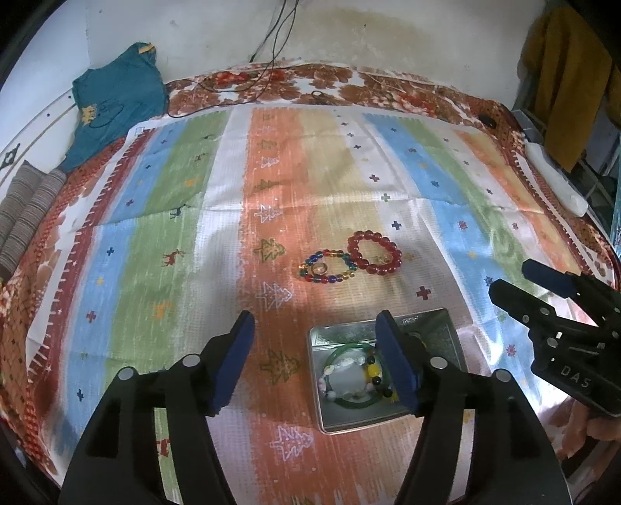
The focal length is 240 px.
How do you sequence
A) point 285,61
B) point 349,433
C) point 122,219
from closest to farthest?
point 349,433, point 122,219, point 285,61

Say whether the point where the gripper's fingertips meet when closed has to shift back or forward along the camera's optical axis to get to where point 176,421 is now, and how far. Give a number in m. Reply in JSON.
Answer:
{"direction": "back", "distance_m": 0.083}

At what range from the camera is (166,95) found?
59.0 cm

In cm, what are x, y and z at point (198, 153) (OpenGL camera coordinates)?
(-24.3, 21.5, -42.5)

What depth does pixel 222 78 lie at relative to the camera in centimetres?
66.8

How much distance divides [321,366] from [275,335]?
59 mm

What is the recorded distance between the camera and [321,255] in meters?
0.315

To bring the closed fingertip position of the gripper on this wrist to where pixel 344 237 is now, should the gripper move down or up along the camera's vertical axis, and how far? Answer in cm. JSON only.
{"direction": "up", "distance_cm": 6.1}

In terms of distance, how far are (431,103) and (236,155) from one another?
77.2cm

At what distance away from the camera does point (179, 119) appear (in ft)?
1.760

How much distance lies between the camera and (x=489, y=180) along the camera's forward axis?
0.493m

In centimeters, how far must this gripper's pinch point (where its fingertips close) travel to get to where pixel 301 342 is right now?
13.1

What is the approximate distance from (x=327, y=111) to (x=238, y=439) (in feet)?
2.368

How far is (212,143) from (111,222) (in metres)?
0.268

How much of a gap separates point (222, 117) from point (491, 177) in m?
0.752

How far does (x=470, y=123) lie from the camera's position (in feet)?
2.274

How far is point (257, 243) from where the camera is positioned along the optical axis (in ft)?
1.035

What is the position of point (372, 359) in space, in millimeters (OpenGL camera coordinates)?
(61, -110, -231)

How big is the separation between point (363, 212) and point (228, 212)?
20.8 centimetres

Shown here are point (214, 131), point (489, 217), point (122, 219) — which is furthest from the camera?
point (214, 131)

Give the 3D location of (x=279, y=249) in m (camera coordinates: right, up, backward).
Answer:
(-0.047, 0.008, -0.314)

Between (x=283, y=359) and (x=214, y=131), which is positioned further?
(x=214, y=131)

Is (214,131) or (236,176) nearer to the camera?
(236,176)

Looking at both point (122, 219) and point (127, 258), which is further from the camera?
point (122, 219)

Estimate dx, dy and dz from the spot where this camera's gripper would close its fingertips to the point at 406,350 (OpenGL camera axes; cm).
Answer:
(3.7, -0.3, 4.5)

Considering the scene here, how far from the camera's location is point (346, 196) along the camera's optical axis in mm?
376

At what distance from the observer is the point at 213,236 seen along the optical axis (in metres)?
0.312
